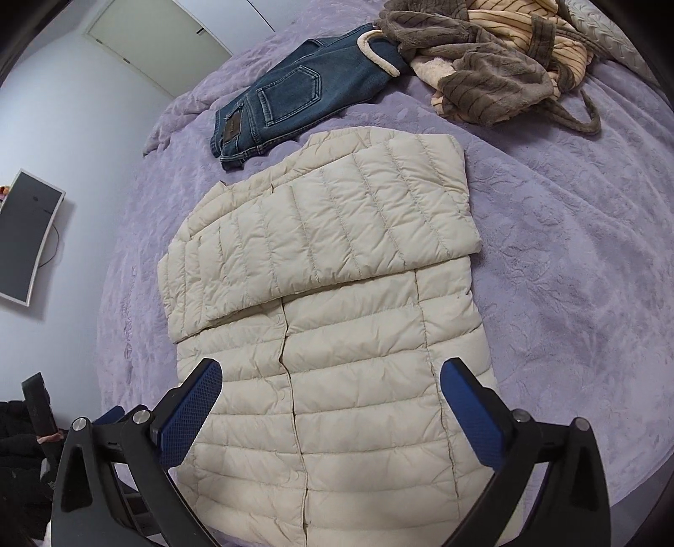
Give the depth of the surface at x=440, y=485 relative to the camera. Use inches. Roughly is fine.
around 6 in

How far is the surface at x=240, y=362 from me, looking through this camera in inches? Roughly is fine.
around 11 in

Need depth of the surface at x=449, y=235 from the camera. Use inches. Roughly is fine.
around 9 in

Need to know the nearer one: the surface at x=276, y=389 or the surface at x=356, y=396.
the surface at x=356, y=396

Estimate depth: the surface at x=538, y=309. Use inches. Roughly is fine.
around 7 in

